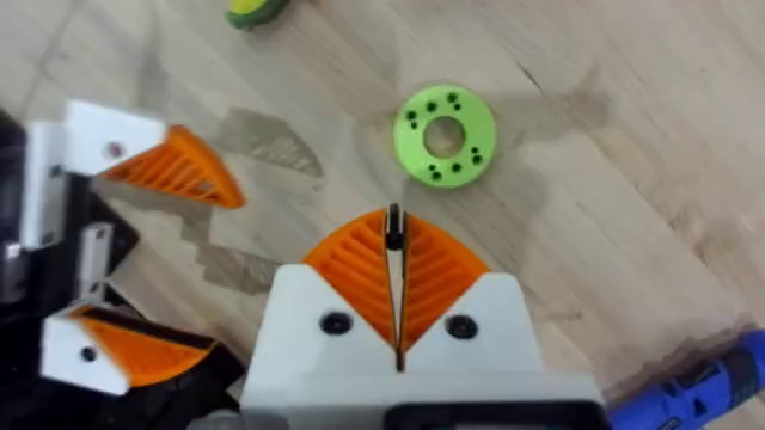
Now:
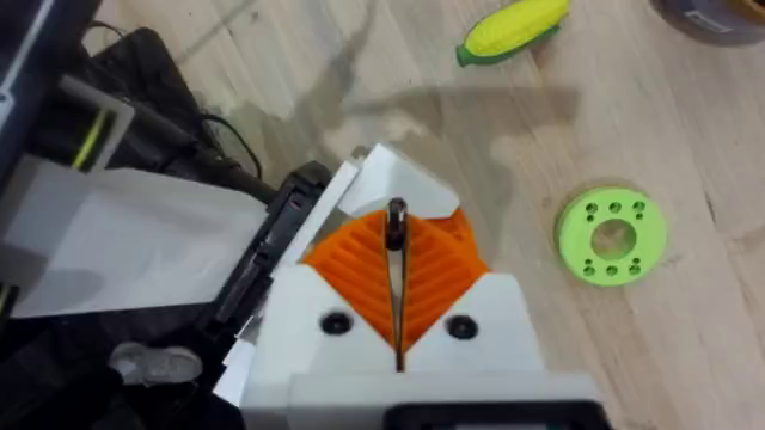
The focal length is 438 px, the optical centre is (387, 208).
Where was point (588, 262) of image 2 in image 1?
[432, 168]
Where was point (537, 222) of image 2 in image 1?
[377, 149]
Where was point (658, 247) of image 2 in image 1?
[490, 131]
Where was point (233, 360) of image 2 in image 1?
[41, 341]
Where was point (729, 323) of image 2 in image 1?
[599, 180]
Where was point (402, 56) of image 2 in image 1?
[196, 42]
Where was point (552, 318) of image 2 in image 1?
hidden
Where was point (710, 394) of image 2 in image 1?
[615, 258]
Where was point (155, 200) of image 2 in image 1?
out of view
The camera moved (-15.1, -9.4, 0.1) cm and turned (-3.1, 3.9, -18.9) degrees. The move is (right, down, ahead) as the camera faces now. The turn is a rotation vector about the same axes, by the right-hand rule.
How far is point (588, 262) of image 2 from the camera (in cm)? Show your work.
In image 1: (432, 168)
Lens distortion: small
Corrected for the turn = (432, 168) rotated by (3.1, -3.9, 18.9) degrees = (417, 157)
Parallax in x = 417 - 588 = -171 px
Pixels from centre = 417 - 387 = 30 px
Depth = (focal length * move right - pixels from centre * move ahead) / parallax = (438 * (-15.1) - 30 * 0.1) / (-171) = (-6613.8 - 3) / (-171) = -6616.8 / (-171) = 38.7 cm
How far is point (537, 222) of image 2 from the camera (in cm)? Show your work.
In image 1: (377, 149)
Lens distortion: small
Corrected for the turn = (377, 149) rotated by (3.1, -3.9, 18.9) degrees = (371, 120)
Parallax in x = 371 - 537 = -166 px
Pixels from centre = 371 - 387 = -16 px
Depth = (focal length * move right - pixels from centre * move ahead) / parallax = (438 * (-15.1) - (-16) * 0.1) / (-166) = (-6613.8 - (-1.6)) / (-166) = -6612.2 / (-166) = 39.8 cm
